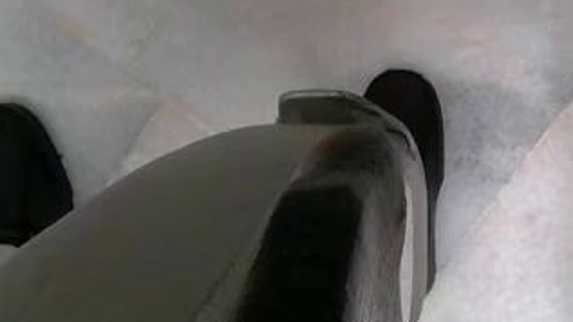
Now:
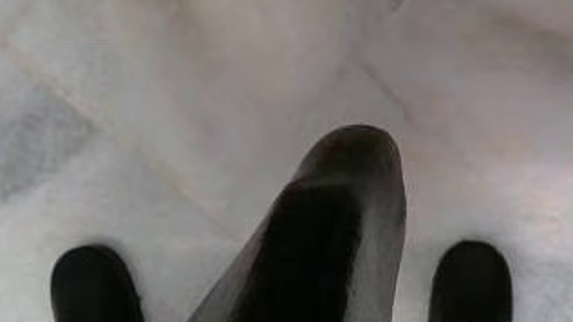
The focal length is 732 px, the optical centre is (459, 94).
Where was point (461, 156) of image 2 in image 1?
out of view
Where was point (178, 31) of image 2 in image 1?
out of view
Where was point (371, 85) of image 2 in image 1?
out of view
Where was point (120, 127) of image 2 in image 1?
out of view
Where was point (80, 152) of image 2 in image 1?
out of view
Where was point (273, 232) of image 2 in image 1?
on the gripper
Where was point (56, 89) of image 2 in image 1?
out of view
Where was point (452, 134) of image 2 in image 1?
out of view
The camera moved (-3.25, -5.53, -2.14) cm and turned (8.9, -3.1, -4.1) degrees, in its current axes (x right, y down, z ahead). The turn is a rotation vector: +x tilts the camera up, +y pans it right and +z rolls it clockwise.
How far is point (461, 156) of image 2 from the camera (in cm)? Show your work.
Match in image 1: out of view, so can't triangulate
Depth by eye ≈ 65.6 cm
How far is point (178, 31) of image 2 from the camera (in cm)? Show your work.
Match in image 1: out of view, so can't triangulate
Depth by eye ≈ 68.0 cm
